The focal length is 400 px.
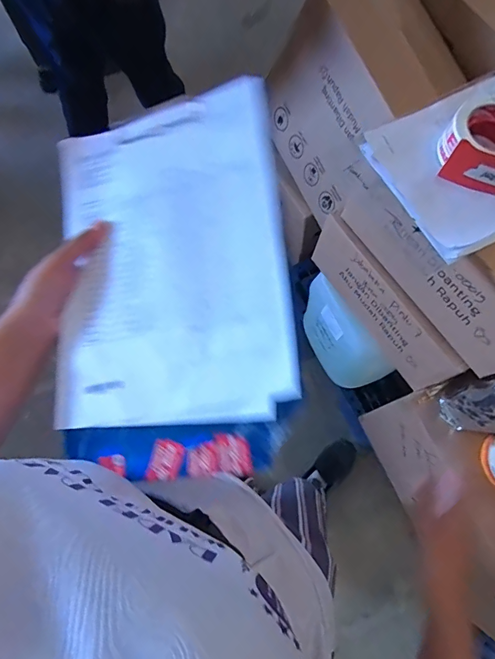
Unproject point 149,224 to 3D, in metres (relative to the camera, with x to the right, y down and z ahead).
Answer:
(-0.092, -0.098, 0.378)

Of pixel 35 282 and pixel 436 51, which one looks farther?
pixel 436 51

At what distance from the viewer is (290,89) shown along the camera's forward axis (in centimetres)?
110.3

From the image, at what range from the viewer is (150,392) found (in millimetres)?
334

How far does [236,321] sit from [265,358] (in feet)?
0.14

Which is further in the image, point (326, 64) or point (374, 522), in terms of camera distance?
point (374, 522)

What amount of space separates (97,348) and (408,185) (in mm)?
458

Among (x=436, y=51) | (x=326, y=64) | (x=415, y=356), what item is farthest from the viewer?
(x=436, y=51)

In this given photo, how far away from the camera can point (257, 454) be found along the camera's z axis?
11.61 inches

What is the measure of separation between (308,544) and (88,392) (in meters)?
0.35

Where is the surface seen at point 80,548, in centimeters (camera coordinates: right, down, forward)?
(-8.0, 10.5, 19.4)

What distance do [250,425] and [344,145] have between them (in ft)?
3.06

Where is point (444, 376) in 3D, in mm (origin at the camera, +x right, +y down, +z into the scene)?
(355, 86, 726)

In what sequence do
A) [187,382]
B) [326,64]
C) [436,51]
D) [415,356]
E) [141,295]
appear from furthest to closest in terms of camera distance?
[436,51] > [326,64] > [415,356] > [141,295] > [187,382]

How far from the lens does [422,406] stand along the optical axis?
0.81m

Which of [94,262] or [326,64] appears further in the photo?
[326,64]

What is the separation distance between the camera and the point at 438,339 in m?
0.68

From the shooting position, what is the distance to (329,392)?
1.35m

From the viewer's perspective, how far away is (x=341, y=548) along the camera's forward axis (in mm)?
1258

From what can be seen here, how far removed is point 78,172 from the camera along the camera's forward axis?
0.42m

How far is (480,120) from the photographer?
20.92 inches

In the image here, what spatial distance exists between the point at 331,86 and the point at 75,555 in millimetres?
1082

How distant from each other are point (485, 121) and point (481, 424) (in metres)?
0.48
